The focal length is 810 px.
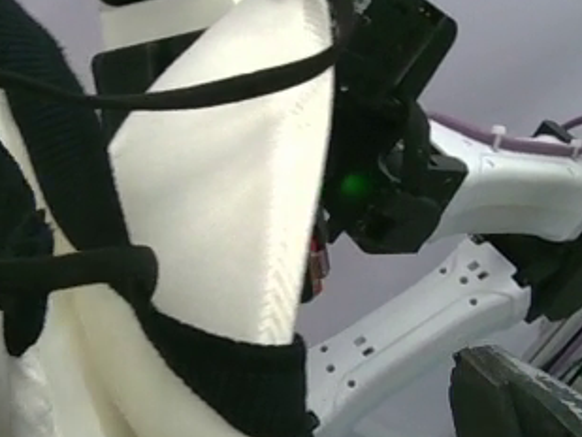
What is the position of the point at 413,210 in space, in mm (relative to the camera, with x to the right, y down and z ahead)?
(60, -4, 402)

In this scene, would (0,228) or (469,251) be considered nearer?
(0,228)

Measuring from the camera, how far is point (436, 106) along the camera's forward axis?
782 millimetres

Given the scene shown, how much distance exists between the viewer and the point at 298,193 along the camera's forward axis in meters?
0.159

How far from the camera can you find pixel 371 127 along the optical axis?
379mm

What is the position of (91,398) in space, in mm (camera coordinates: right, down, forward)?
(-38, 34, 152)

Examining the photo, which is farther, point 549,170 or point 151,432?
point 549,170

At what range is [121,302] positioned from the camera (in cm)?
15.2

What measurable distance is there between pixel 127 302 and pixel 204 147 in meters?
0.037

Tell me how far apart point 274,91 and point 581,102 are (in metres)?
0.659

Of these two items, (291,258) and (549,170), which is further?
(549,170)

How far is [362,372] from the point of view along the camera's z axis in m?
0.572

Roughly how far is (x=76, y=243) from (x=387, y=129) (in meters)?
0.246

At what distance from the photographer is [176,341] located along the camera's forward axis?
0.150m

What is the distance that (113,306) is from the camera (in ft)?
0.498

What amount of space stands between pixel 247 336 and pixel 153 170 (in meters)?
0.044

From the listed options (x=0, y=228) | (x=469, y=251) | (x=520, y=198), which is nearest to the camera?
(x=0, y=228)

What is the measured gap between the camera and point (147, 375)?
152 mm

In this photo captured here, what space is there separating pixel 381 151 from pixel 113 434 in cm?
25.2

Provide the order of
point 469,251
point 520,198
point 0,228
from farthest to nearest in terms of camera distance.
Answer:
point 469,251, point 520,198, point 0,228

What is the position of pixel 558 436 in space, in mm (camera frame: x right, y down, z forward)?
(36, 29, 109)

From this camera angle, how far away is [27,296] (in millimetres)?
141

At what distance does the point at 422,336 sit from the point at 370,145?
9.29 inches
